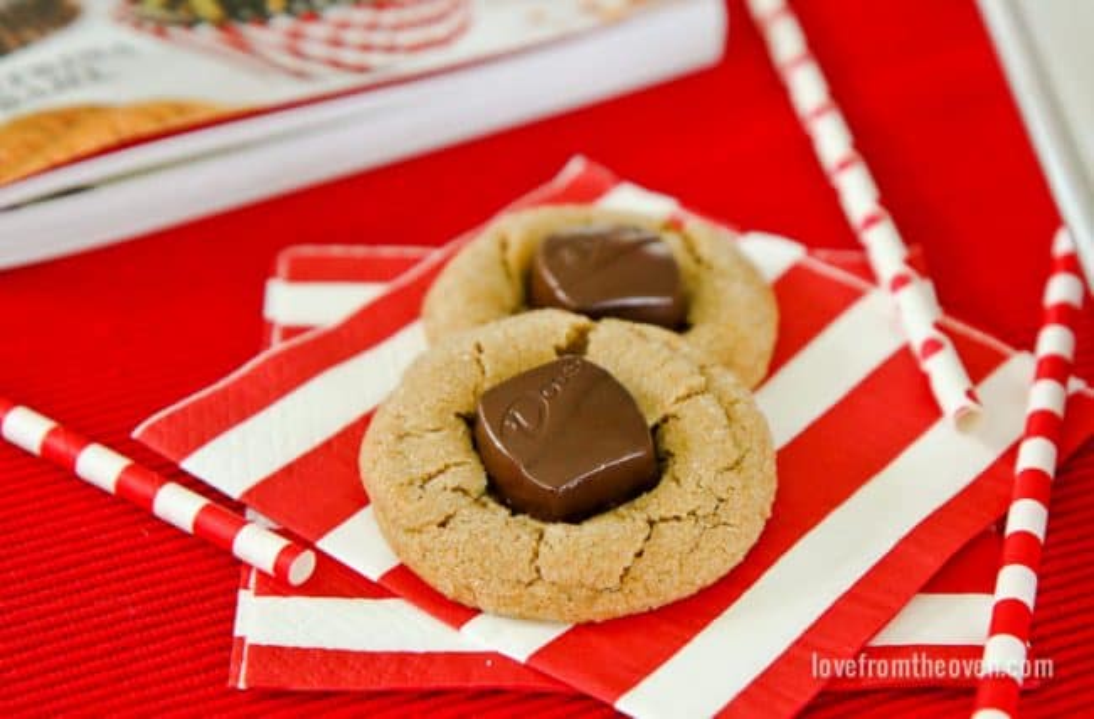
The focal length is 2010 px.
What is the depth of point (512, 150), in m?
0.41
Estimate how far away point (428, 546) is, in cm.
30.6
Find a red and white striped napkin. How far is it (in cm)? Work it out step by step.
Position in the image: (440, 657)
Opposite edges: (244, 569), (978, 637)
Span in pixels = sqrt((978 - 244)**2 + (637 - 569)**2) = 737 px
Actual span ~ 11.3 cm
Depth = focal length * actual span / span in pixels = 2010 * 11.3 / 737 = 30.8 cm
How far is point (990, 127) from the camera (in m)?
0.41
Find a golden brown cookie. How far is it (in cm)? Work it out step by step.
Position in the image: (603, 543)
Opposite edges: (361, 468), (775, 479)
Span in pixels = sqrt((775 - 361)**2 + (479 - 468)**2) = 414 px
Actual span ~ 6.4 cm
Depth = focal length * actual span / span in pixels = 2010 * 6.4 / 414 = 31.1 cm
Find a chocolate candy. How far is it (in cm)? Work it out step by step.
Position in the image: (564, 442)
Opposite edges: (475, 418), (657, 465)
Span in pixels = sqrt((657 - 475)**2 + (465 - 418)**2) = 188 px
Actual span ~ 2.9 cm
Depth = focal length * actual span / span in pixels = 2010 * 2.9 / 188 = 31.0 cm
